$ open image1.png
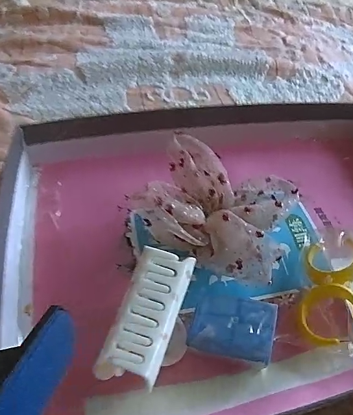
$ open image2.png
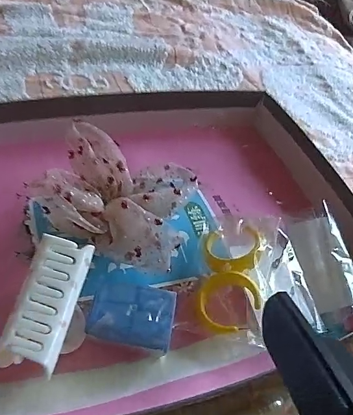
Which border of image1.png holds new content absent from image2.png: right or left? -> left
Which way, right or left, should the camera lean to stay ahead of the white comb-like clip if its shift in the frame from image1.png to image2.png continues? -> left
